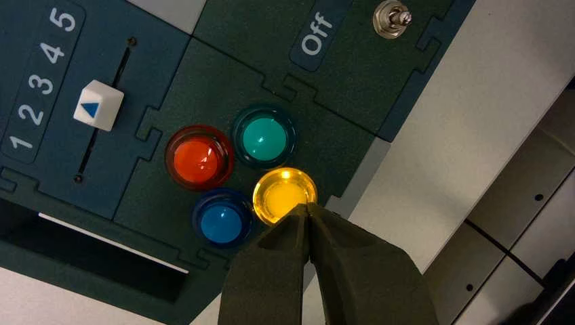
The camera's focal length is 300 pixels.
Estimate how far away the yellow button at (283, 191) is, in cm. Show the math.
Real size ~ 3.2 cm
Endpoints: (253, 206), (310, 178)
Apparent size = sqrt((310 - 253)**2 + (206 - 178)**2) = 64 px
Distance from the camera = focal length * real size / apparent size = 300 * 3.2 / 64 = 15.0 cm
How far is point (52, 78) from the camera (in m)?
0.129
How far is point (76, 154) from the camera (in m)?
0.138
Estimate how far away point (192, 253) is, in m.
0.155
